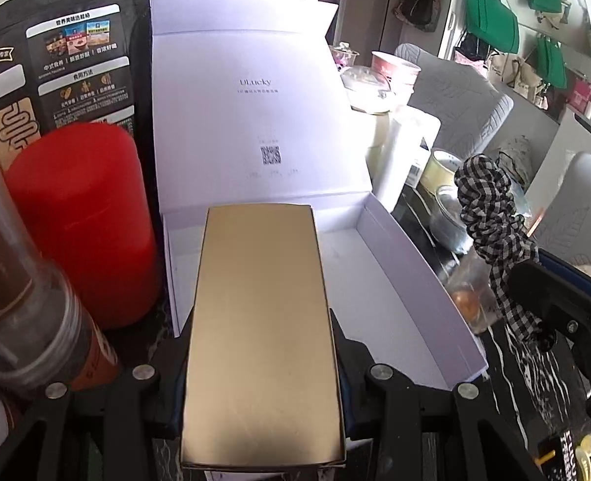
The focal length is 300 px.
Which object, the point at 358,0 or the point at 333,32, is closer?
the point at 358,0

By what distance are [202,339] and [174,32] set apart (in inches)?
13.74

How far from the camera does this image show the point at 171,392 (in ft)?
0.234

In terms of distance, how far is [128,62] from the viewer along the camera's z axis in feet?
0.665

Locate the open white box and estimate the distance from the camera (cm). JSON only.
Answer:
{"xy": [408, 296], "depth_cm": 28.8}

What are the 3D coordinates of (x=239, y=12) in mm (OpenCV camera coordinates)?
(-57, -266, 273)

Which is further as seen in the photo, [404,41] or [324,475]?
[404,41]

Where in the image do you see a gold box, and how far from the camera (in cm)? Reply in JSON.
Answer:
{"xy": [263, 336], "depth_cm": 8.8}

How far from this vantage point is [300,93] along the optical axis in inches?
12.24

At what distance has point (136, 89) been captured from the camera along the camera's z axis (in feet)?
0.748

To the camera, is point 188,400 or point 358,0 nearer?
point 188,400

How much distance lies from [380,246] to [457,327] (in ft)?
0.411

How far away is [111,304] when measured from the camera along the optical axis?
0.193 meters

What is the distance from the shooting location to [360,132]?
35.6 centimetres

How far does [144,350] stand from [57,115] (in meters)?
0.213

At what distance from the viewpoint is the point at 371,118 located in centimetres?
34.7

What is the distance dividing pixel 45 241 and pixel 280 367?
0.152 meters

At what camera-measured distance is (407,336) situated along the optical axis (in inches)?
10.56

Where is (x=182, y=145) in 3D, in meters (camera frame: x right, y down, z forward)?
(-0.105, -0.090, 0.261)
